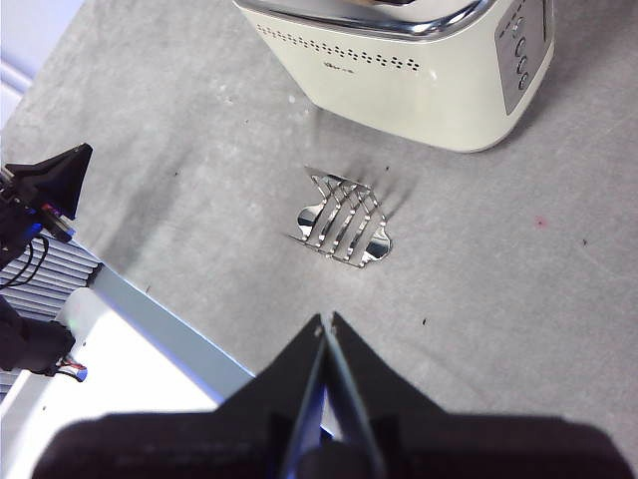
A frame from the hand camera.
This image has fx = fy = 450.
- distant one of the rack near [344, 214], the toaster near [419, 70]: The rack.
- distance point [209, 161] to the rack near [344, 214]: 222 millimetres.
- point [209, 161] range from camera: 595 millimetres.
- point [418, 97] distance from the toaster near [419, 70]: 37 millimetres.
- point [507, 167] distance to camera: 421 millimetres.
- Euclidean point [164, 301]–point [545, 163]: 442 millimetres.
